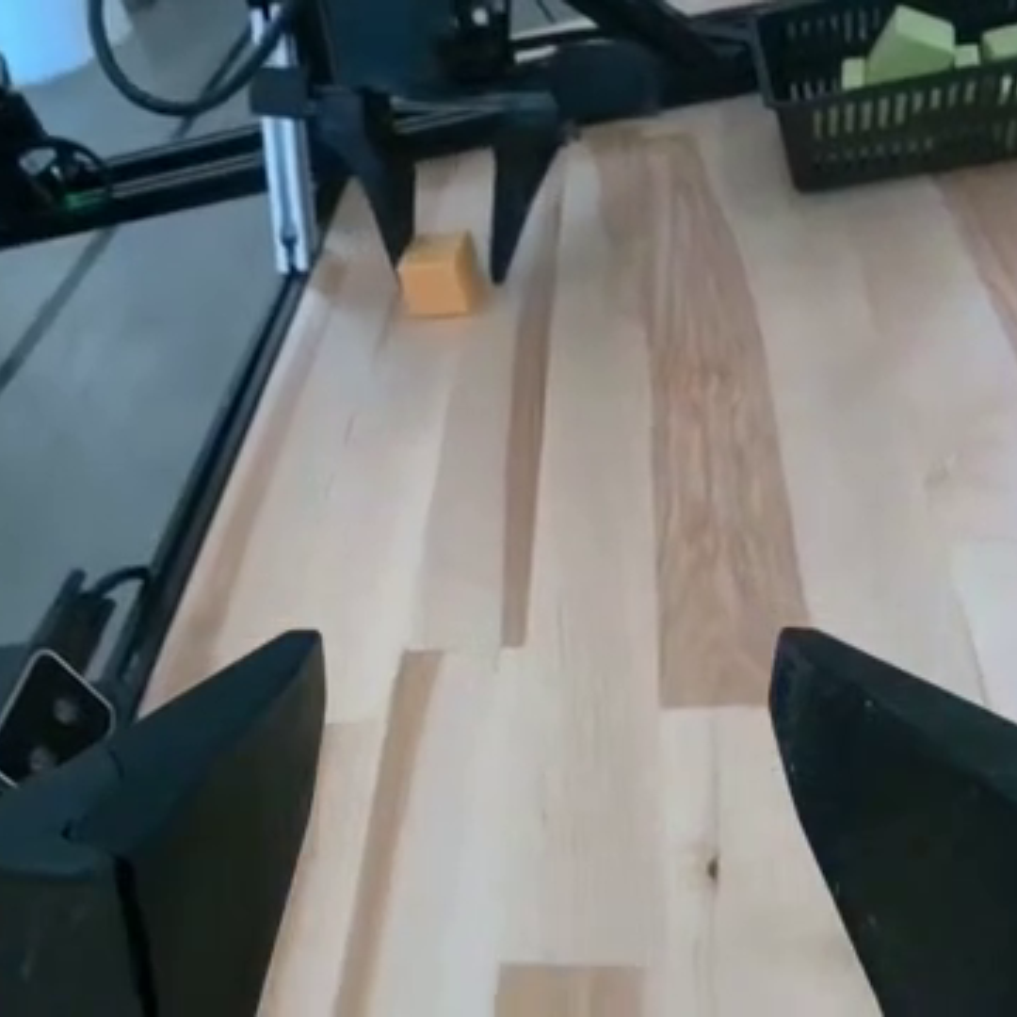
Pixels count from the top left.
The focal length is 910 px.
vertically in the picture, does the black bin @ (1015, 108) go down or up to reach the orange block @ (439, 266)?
down
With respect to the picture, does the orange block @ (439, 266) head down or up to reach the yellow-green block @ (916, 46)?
up
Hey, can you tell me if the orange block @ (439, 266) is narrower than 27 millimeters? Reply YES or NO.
NO
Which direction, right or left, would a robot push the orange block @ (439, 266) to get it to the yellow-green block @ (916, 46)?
right
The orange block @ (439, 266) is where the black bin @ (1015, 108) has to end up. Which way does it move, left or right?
left
